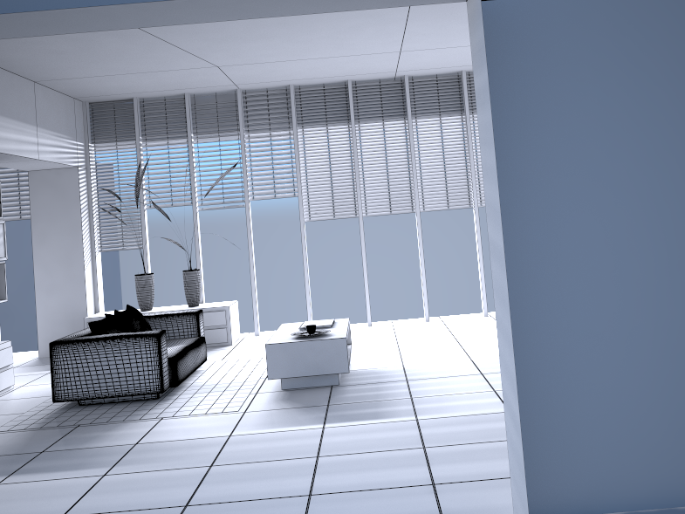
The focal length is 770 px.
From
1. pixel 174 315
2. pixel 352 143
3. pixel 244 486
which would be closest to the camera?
pixel 244 486

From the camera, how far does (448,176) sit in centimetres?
954

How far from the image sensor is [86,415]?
6072 millimetres

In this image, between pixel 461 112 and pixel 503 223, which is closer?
pixel 503 223

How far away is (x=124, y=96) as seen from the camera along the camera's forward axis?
938 centimetres

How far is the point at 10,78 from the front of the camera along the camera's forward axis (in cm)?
757

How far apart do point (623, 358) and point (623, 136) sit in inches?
37.2

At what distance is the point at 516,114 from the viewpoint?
3.25 meters

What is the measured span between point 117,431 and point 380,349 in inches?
119

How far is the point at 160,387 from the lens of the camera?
6291mm

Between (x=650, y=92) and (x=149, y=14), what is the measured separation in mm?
2146

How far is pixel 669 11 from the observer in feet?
10.5

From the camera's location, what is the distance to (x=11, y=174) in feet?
32.0

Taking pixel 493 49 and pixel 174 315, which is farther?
pixel 174 315

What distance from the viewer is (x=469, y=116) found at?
9368 millimetres

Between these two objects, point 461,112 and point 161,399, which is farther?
point 461,112

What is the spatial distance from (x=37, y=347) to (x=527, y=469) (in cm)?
1669

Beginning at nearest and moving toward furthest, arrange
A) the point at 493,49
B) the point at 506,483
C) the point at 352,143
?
1. the point at 493,49
2. the point at 506,483
3. the point at 352,143

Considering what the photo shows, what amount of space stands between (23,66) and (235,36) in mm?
2206

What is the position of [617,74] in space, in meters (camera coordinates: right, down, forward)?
(1.19, -0.79, 3.23)

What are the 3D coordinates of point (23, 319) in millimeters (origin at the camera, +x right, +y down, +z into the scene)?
(-7092, 1366, 17607)

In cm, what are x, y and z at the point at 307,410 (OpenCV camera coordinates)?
(-24, 108, 560)

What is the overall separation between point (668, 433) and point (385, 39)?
16.7 feet
